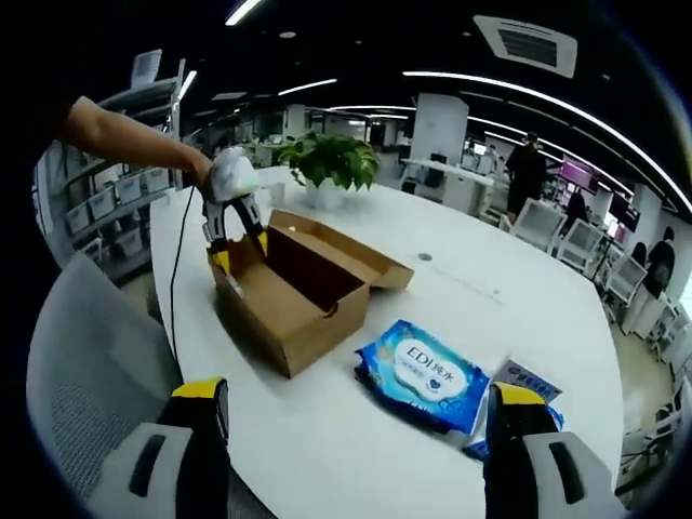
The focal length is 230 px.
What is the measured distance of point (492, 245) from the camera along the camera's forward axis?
72.7 cm

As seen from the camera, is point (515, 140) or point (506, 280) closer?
point (506, 280)

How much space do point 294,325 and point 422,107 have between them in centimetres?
606.0

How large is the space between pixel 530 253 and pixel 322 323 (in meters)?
0.890

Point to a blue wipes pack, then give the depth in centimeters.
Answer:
(424, 373), 26.9 centimeters

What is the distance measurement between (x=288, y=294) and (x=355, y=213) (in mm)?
493

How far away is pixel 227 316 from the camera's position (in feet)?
1.180

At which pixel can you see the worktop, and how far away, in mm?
[324,433], 226 mm

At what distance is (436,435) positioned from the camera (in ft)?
0.743

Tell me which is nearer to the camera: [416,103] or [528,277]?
[528,277]

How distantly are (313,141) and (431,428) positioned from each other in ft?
2.585

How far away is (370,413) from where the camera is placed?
253mm

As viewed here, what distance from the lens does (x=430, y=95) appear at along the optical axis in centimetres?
407.8

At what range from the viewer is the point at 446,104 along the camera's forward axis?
160.68 inches

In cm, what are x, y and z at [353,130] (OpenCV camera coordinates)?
(-10.1, -388.3, 516.4)

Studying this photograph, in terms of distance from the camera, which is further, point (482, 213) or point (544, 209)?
point (482, 213)

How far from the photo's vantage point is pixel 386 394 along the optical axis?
0.250 metres

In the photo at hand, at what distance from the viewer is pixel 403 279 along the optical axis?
1.405ft

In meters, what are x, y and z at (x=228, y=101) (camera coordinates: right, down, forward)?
(-3.323, -4.569, 3.903)
